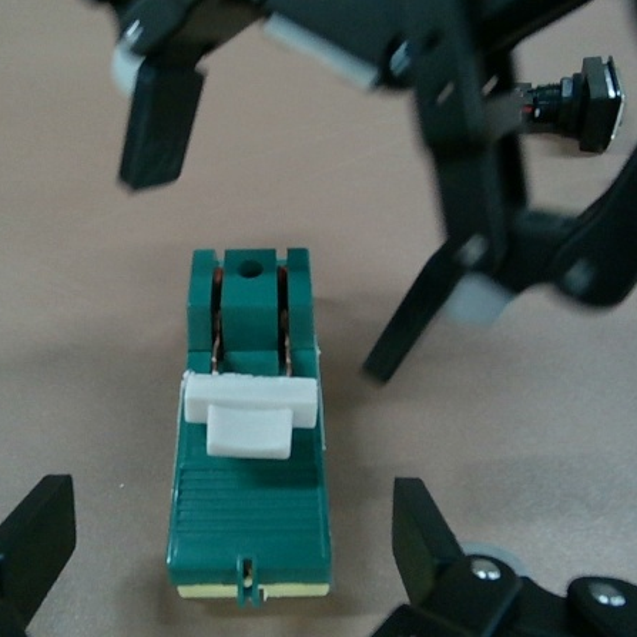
Let's figure out how wide the switch is. (in millimeters) Leave out the unit.
Answer: 43
Along whichever side is longest, how long is the switch? (in millimeters) Leave out the unit.
Answer: 108
